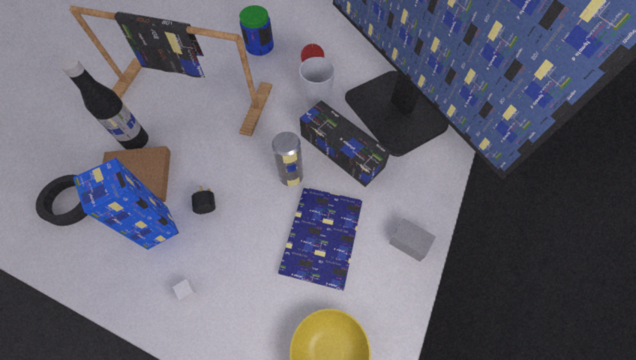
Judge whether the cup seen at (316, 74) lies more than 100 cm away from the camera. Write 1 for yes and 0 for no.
0
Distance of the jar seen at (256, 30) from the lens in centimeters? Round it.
82
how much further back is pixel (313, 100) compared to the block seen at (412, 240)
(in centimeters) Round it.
15
